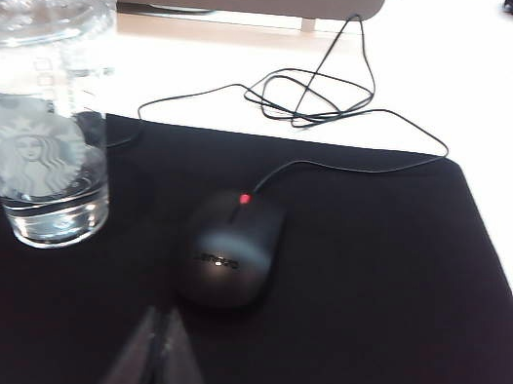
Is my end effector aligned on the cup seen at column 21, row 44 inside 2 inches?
No

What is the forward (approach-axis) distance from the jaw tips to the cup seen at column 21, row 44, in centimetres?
In the pointing direction, the distance still to close between the jaws and the cup seen at column 21, row 44 is 14.1 centimetres.

